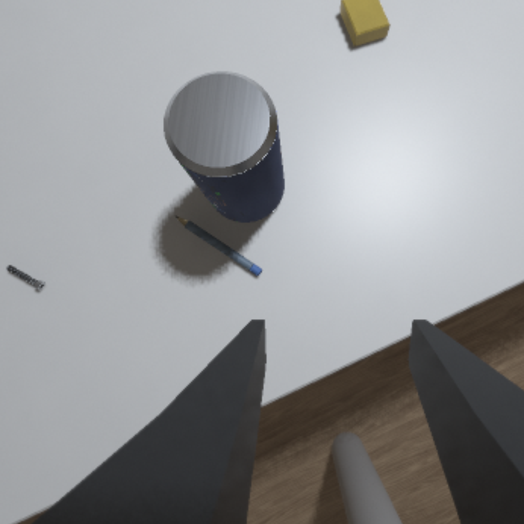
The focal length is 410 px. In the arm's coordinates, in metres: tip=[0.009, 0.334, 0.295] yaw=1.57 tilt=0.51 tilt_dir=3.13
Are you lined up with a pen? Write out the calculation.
Pen: pixel (220, 246)
Spot straight below the gripper: (313, 326)
Gap right in the image ≈ -0.078 m
Gap up in the image ≈ 0.064 m
Image right, in the arm's axes = (cos(yaw), sin(yaw)) = (cos(1.57), sin(1.57)) = (0.001, 1.000)
Image up, in the arm's axes = (-sin(yaw), cos(yaw)) = (-1.000, 0.001)
Move = gap right × image right + gap up × image up = -0.078 × (0.001, 1.000) + 0.064 × (-1.000, 0.001) = (-0.064, -0.078) m
Target = tip + move = (0.009, 0.334) + (-0.064, -0.078) = (-0.055, 0.256) m
Distance to move = √((-0.064)² + (-0.078)²) = 0.101 m
Lined up (within 0.02 m)? 0.101 ≥ 0.02, so no
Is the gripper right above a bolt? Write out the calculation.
Bolt: pixel (26, 277)
Spot straight below the gripper: (313, 326)
Gap right in the image ≈ -0.232 m
Gap up in the image ≈ 0.037 m
Image right, in the arm's axes = (cos(yaw), sin(yaw)) = (cos(1.57), sin(1.57)) = (0.001, 1.000)
Image up, in the arm's axes = (-sin(yaw), cos(yaw)) = (-1.000, 0.001)
Move = gap right × image right + gap up × image up = -0.232 × (0.001, 1.000) + 0.037 × (-1.000, 0.001) = (-0.037, -0.232) m
Target = tip + move = (0.009, 0.334) + (-0.037, -0.232) = (-0.028, 0.102) m
Distance to move = √((-0.037)² + (-0.232)²) = 0.235 m
Lined up (within 0.02 m)? 0.235 ≥ 0.02, so no
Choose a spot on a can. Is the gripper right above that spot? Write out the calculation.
Can: pixel (227, 143)
Spot straight below the gripper: (313, 326)
Gap right in the image ≈ -0.053 m
Gap up in the image ≈ 0.104 m
Image right, in the arm's axes = (cos(yaw), sin(yaw)) = (cos(1.57), sin(1.57)) = (0.001, 1.000)
Image up, in the arm's axes = (-sin(yaw), cos(yaw)) = (-1.000, 0.001)
Move = gap right × image right + gap up × image up = -0.053 × (0.001, 1.000) + 0.104 × (-1.000, 0.001) = (-0.104, -0.053) m
Target = tip + move = (0.009, 0.334) + (-0.104, -0.053) = (-0.095, 0.281) m
Distance to move = √((-0.104)² + (-0.053)²) = 0.117 m
Lined up (within 0.02 m)? 0.117 ≥ 0.02, so no
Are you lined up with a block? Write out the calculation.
Block: pixel (364, 17)
Spot straight below the gripper: (313, 326)
Gap right in the image ≈ 0.043 m
Gap up in the image ≈ 0.271 m
Image right, in the arm's axes = (cos(yaw), sin(yaw)) = (cos(1.57), sin(1.57)) = (0.001, 1.000)
Image up, in the arm's axes = (-sin(yaw), cos(yaw)) = (-1.000, 0.001)
Move = gap right × image right + gap up × image up = 0.043 × (0.001, 1.000) + 0.271 × (-1.000, 0.001) = (-0.271, 0.043) m
Target = tip + move = (0.009, 0.334) + (-0.271, 0.043) = (-0.262, 0.377) m
Distance to move = √((-0.271)² + 0.043²) = 0.274 m
Lined up (within 0.02 m)? 0.274 ≥ 0.02, so no
